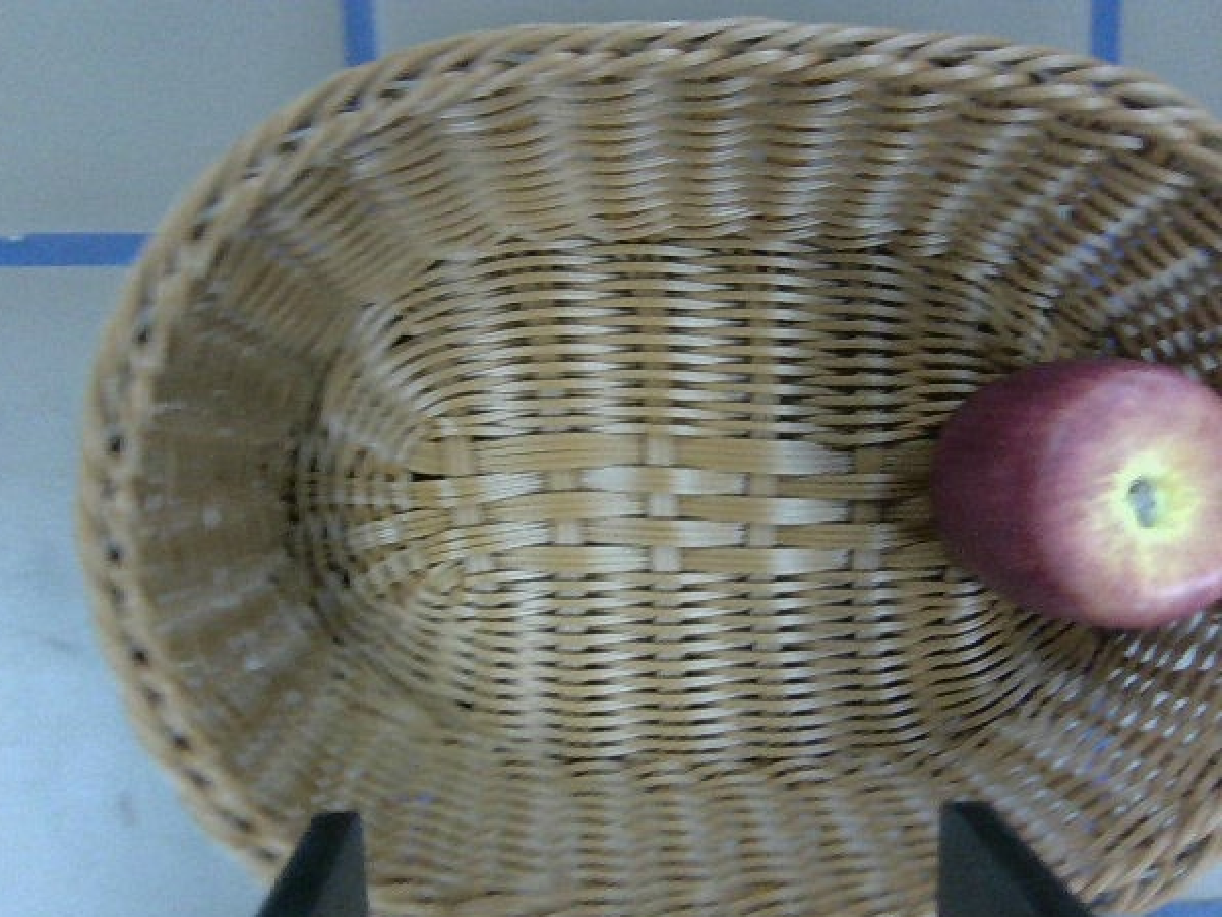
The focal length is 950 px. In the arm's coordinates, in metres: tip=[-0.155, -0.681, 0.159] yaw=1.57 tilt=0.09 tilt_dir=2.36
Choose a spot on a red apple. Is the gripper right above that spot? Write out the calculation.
Red apple: pixel (1080, 466)
Going straight down, the gripper lands at: (587, 647)
Gap right in the image ≈ 0.123 m
Gap up in the image ≈ 0.056 m
Image right, in the arm's axes = (cos(yaw), sin(yaw)) = (cos(1.57), sin(1.57)) = (0.001, 1.000)
Image up, in the arm's axes = (-sin(yaw), cos(yaw)) = (-1.000, 0.001)
Move = gap right · image right + gap up · image up = 0.123 · (0.001, 1.000) + 0.056 · (-1.000, 0.001) = (-0.056, 0.123) m
Target = tip + move = (-0.155, -0.681) + (-0.056, 0.123) = (-0.211, -0.558) m
Length of the move = √((-0.056)² + 0.123²) = 0.135 m
Lined up (within 0.02 m)? 0.135 ≥ 0.02, so no
